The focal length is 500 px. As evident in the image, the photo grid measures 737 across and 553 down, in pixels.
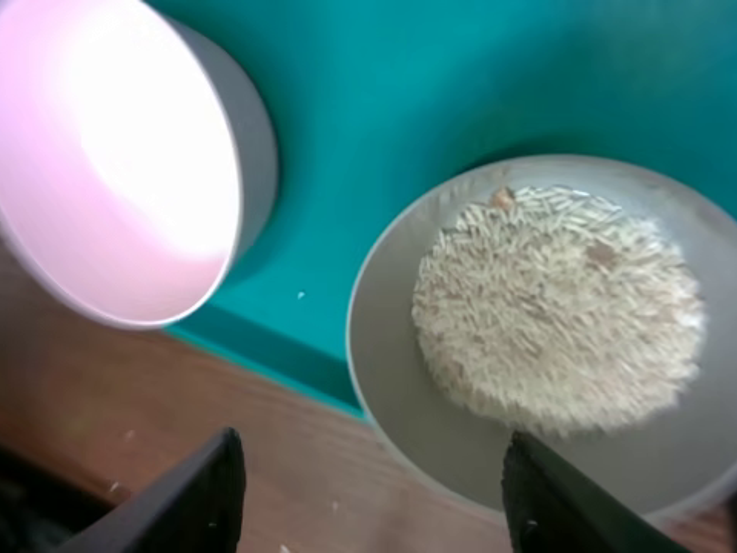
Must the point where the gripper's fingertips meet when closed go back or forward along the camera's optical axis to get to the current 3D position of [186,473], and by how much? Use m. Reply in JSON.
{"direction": "back", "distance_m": 0.021}

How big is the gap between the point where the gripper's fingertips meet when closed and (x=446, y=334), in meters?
0.097

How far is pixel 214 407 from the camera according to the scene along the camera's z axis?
0.265 metres

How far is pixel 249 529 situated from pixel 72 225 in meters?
0.195

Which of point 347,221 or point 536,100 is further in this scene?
point 347,221

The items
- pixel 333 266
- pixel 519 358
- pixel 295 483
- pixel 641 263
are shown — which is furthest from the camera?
pixel 295 483

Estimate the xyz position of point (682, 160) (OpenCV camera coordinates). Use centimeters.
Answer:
(9.8, -3.6, 15.3)

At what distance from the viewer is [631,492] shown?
0.155 m

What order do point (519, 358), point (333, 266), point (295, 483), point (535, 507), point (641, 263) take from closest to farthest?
1. point (535, 507)
2. point (641, 263)
3. point (519, 358)
4. point (333, 266)
5. point (295, 483)

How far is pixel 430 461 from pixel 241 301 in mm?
112

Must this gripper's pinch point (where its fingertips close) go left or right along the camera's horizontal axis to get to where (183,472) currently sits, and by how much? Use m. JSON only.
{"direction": "left", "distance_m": 0.028}

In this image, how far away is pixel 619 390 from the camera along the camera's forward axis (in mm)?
172

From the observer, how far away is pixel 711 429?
0.147 m

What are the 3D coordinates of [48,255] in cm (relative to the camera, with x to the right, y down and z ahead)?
(-13.1, -0.8, 20.3)

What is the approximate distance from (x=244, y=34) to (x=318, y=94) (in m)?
0.036

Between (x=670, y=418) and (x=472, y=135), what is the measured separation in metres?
0.115

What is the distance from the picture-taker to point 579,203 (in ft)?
0.533

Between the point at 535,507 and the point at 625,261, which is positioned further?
the point at 625,261

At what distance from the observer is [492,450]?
0.181m

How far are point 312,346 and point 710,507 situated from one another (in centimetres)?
17.2

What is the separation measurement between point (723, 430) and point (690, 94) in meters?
0.100

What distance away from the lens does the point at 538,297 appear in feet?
0.583

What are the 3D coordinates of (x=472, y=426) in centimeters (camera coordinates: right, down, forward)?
(3.9, 5.6, 18.6)

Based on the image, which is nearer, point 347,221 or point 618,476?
point 618,476

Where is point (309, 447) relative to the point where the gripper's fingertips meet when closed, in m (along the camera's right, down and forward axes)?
(-0.030, 0.052, 0.158)

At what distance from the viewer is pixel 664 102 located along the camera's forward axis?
0.491 ft

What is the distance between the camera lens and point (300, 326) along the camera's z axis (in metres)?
0.225
